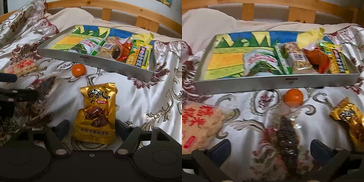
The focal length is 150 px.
**Need depth of the grey tray near x=275, y=84 from the camera.**
around 27.7 cm

**how far away is the gold pouch near x=354, y=125 from the camera in this shot**
around 19.8 cm

**Depth reading at the rice-cake pack near x=190, y=126?**
around 17.1 cm

